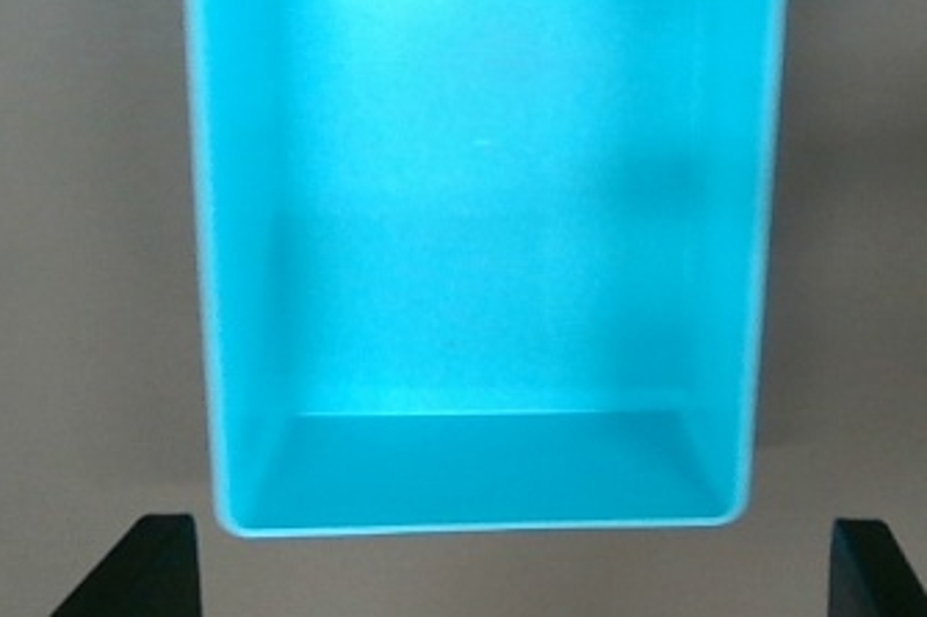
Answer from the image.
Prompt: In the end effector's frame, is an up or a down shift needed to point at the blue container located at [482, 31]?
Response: up

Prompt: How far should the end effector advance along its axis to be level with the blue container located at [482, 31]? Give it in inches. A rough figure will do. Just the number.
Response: 15

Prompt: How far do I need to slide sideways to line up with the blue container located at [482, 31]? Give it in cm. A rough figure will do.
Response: left 4

